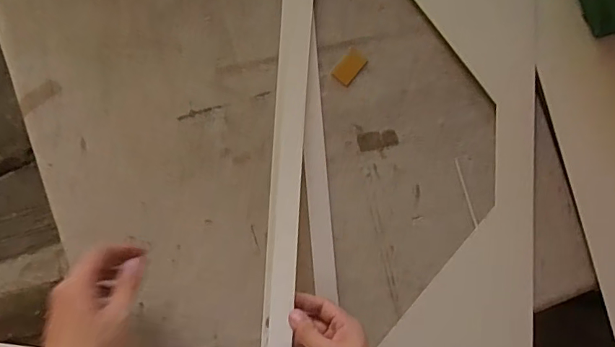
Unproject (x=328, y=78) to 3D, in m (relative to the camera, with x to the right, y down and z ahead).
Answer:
(0.025, -0.115, 0.579)

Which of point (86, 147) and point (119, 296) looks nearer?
point (119, 296)

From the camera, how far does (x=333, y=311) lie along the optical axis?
1.618 feet

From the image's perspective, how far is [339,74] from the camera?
1.906ft

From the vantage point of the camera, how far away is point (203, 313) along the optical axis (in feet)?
1.758

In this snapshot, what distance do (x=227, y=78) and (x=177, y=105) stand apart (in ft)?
0.216

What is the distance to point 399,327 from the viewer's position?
61.5 centimetres

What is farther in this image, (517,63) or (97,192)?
(517,63)

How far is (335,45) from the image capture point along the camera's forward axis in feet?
1.920

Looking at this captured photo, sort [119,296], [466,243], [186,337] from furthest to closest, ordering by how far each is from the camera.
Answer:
[466,243], [186,337], [119,296]

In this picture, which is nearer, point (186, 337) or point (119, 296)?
point (119, 296)

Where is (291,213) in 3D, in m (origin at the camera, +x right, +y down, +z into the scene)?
(-0.018, 0.044, 0.528)

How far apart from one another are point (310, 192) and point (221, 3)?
251 mm

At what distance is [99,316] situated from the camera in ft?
1.376

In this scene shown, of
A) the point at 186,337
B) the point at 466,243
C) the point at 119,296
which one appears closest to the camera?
the point at 119,296

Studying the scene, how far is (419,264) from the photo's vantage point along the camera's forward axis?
0.567 meters

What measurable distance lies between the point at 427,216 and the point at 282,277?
0.193 meters

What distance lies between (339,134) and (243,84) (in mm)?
128

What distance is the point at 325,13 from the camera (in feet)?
1.922

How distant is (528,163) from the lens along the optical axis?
1.958 feet

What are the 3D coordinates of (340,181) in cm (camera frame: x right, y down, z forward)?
(3.9, 1.0, 57.1)

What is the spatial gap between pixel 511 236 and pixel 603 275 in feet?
0.433

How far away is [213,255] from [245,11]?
0.962ft
